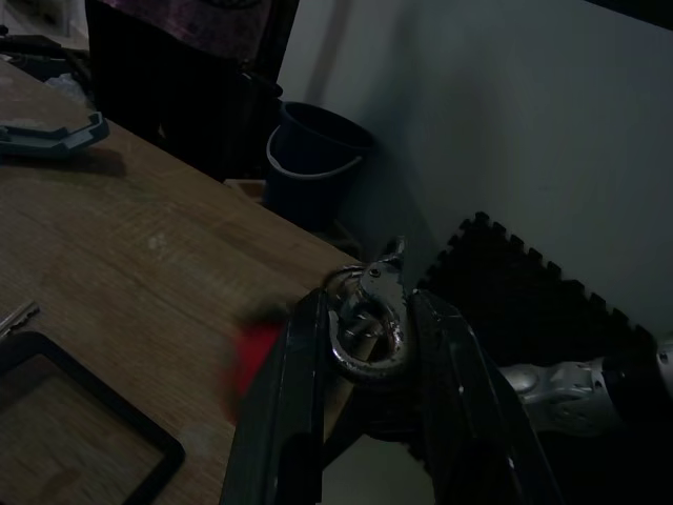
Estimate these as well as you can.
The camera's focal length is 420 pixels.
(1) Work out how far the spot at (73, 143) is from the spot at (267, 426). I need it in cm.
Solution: 38.2 centimetres
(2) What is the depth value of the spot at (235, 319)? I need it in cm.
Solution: 29.3 centimetres
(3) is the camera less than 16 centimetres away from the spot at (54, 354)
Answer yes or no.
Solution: No
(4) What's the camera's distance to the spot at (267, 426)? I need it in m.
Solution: 0.066 metres
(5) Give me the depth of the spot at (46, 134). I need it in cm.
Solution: 36.1 centimetres
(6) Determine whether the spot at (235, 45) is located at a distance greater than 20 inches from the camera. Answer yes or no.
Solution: Yes
